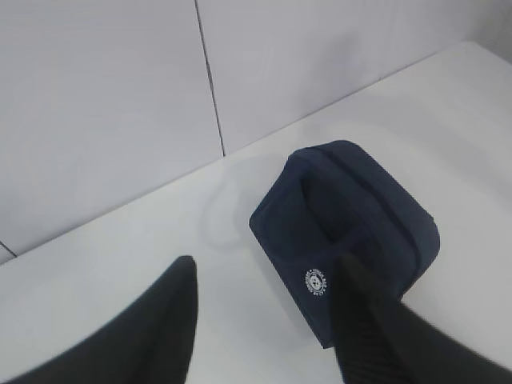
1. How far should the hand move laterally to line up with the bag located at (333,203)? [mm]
right: 84 mm
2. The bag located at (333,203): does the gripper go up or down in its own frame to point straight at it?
down
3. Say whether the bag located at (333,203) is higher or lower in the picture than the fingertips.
higher
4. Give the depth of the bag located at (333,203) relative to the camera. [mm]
~456 mm
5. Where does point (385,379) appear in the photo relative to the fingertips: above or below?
below
